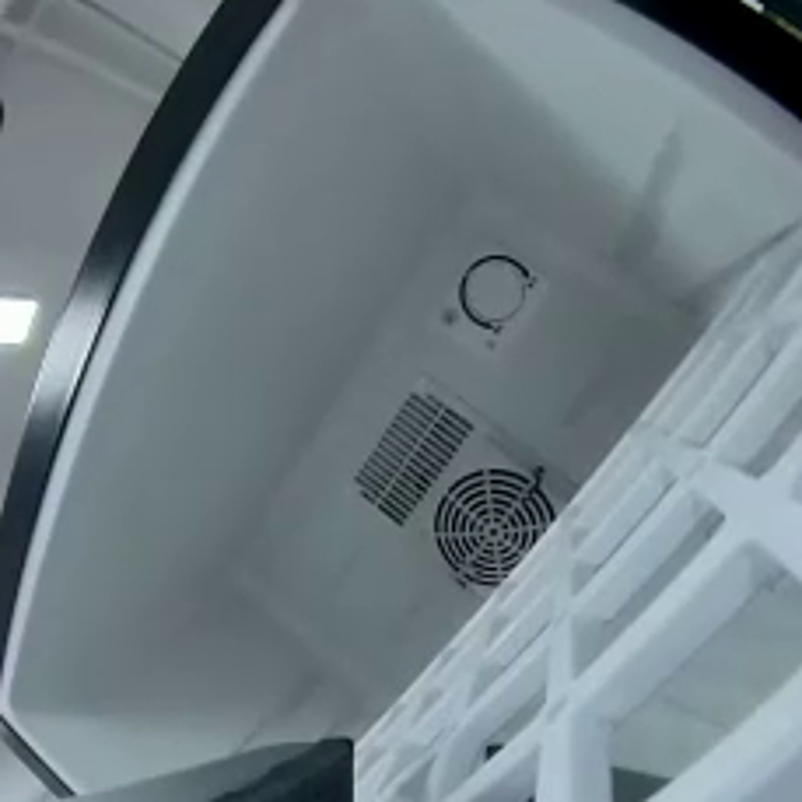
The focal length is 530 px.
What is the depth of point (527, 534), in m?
0.331
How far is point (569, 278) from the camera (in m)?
0.300
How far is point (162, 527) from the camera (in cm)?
25.5
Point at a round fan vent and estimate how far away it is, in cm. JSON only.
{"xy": [488, 520], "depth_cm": 33.7}
